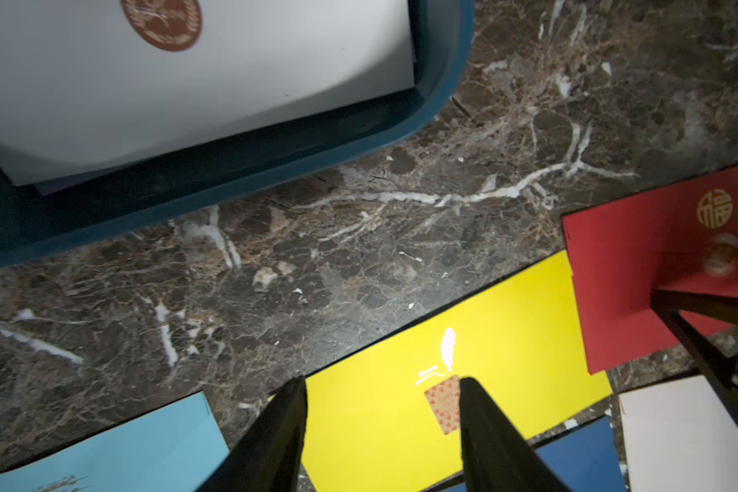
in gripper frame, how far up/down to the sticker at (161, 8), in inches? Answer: Up 4.4 inches
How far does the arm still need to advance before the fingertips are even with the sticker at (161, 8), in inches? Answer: Approximately 3.6 inches
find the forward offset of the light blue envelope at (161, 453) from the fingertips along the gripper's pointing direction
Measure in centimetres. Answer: Approximately 4.5 centimetres
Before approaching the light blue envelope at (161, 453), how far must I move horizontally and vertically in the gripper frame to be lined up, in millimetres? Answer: Left 142 millimetres; down 123 millimetres
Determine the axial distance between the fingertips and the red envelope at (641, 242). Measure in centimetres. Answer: Approximately 11.2 centimetres
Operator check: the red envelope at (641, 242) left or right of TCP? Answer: Right
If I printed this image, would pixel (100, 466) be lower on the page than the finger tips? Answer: Yes
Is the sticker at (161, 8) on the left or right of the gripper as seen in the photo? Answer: Left
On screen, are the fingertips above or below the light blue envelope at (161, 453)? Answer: Above
